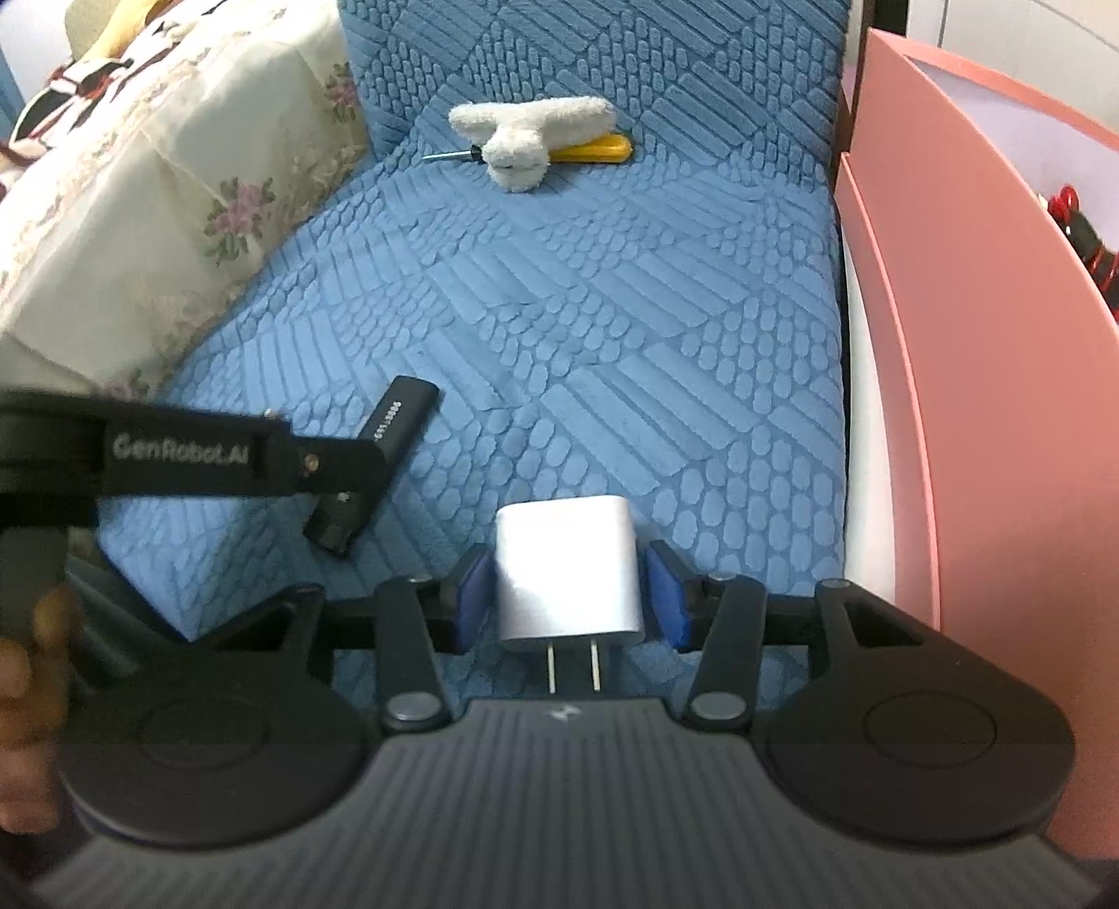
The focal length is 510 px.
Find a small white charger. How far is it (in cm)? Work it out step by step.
Position in the image: (568, 585)
Edge pixels: (497, 602), (639, 590)
Apparent span = √((639 − 497)² + (602 − 590)²) = 143 px
True span ≈ 3.7 cm
Depth = focal length × true span / apparent span = 510 × 3.7 / 143 = 13.2 cm
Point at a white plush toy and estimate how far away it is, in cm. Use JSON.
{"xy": [515, 137], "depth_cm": 28.3}
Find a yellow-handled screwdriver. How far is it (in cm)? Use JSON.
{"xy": [608, 149], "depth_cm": 30.5}
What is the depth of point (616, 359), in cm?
22.3
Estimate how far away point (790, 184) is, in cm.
28.1
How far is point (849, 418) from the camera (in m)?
0.21
